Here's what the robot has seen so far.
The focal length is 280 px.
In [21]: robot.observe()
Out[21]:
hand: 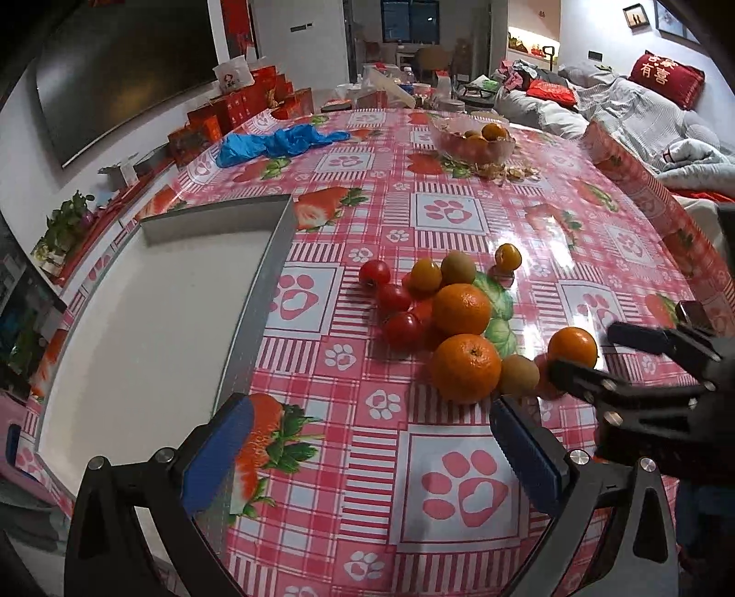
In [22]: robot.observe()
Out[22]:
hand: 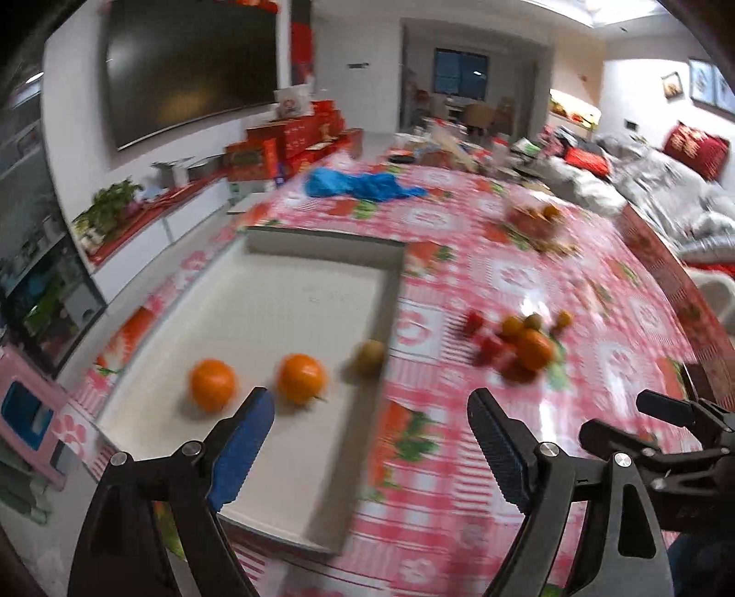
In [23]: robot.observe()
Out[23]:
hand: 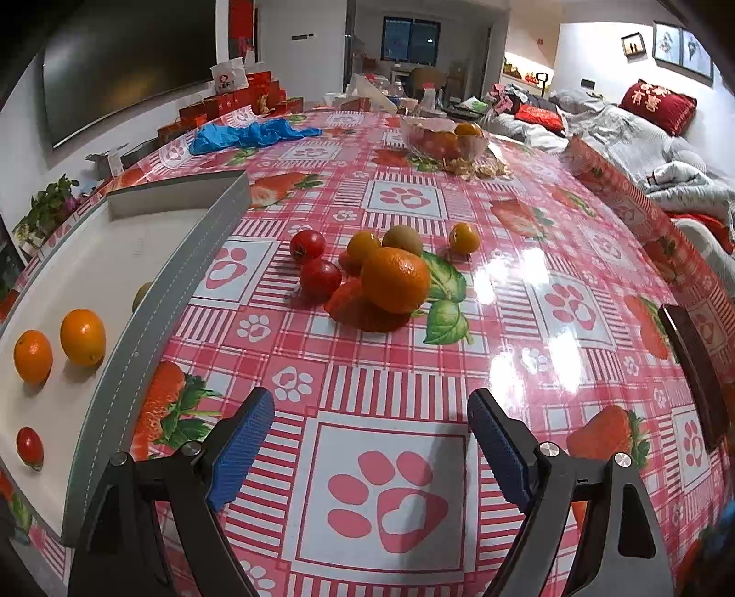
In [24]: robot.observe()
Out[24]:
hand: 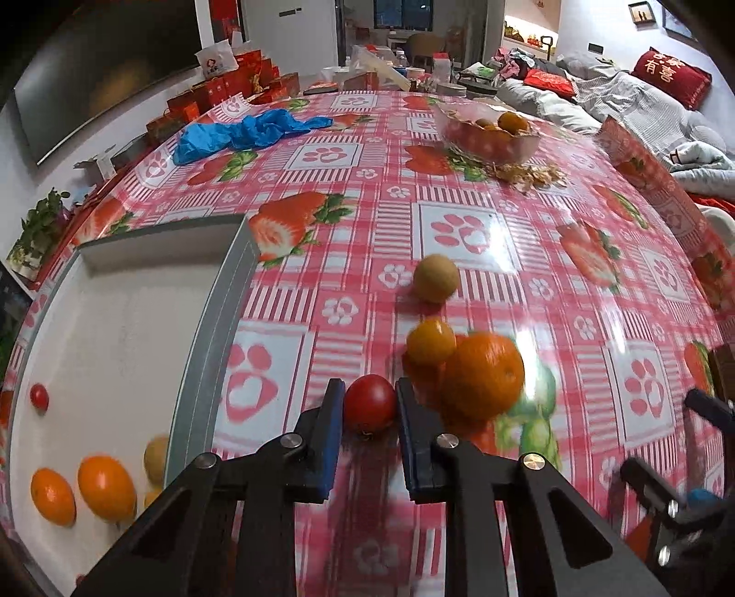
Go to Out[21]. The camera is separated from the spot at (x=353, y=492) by 12.8 cm.
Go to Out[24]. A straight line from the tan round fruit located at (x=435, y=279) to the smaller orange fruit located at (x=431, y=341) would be 3.7 cm long.
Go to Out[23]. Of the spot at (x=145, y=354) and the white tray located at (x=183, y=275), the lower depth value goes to the spot at (x=145, y=354).
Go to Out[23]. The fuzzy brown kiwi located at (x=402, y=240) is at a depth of 17.1 cm.
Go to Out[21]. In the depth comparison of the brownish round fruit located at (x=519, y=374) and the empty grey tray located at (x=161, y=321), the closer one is the brownish round fruit.
